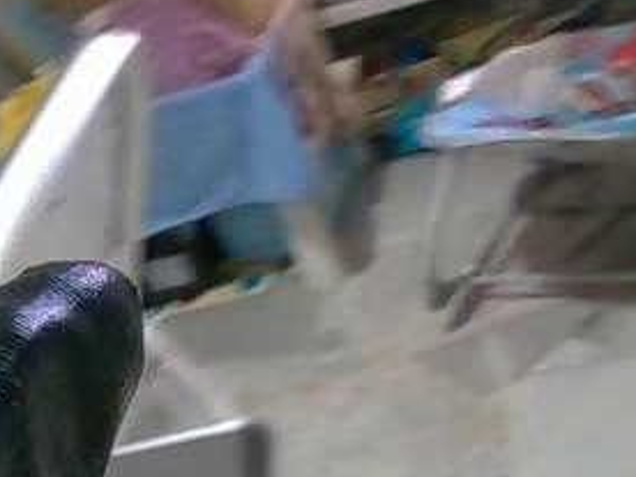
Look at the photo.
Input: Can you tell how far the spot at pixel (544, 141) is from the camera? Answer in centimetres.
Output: I'd say 103.2 centimetres.
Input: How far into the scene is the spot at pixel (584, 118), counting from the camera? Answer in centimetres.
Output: Its depth is about 142.6 centimetres.
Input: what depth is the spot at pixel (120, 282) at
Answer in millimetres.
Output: It's 103 millimetres away.
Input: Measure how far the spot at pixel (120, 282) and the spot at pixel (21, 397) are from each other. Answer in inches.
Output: My estimate is 1.2 inches.
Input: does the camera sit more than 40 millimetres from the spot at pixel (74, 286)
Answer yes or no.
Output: Yes.
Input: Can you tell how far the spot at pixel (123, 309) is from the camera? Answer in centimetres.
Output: Looks like 9.9 centimetres.
